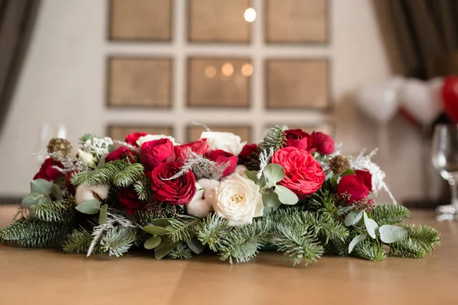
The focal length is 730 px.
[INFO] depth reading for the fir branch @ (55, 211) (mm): 1135
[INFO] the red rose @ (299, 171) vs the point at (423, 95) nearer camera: red rose @ (299, 171)
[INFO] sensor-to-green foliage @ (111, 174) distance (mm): 1108
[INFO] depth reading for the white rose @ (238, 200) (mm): 1065
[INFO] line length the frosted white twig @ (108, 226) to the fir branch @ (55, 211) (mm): 108
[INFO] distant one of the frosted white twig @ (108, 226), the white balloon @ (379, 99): white balloon
